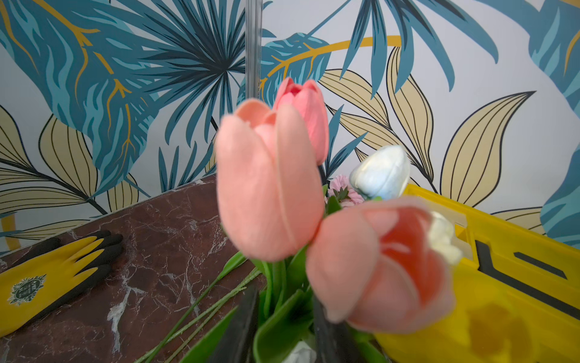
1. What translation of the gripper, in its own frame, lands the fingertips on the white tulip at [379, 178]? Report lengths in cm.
Right 6.1 centimetres, up 2.8 centimetres, forward 5.9 centimetres
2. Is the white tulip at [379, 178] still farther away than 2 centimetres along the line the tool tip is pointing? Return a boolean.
True
